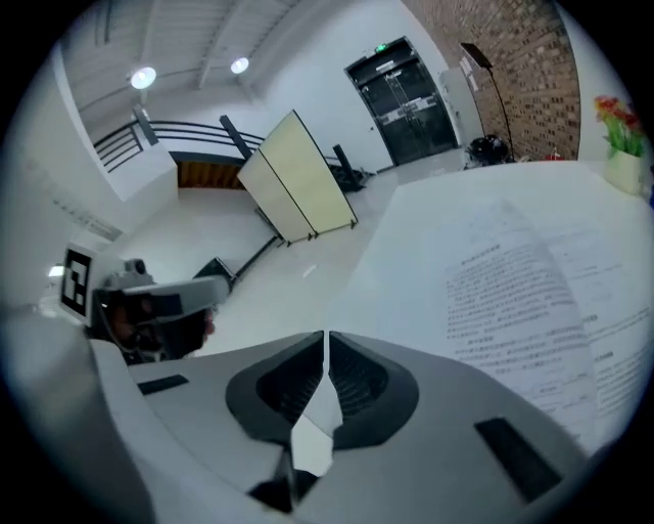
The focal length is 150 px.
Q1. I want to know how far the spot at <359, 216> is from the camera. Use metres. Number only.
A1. 2.56

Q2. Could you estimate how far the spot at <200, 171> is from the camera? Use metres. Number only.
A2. 2.52

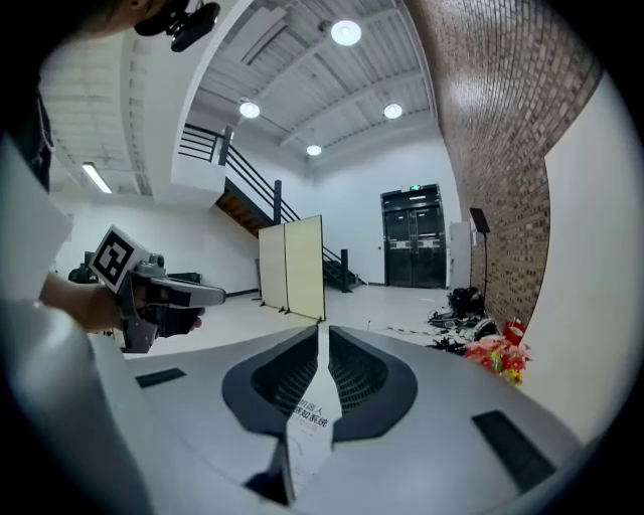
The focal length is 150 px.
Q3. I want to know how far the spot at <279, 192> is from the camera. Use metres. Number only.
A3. 3.89

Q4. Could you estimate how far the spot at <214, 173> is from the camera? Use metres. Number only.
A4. 2.49

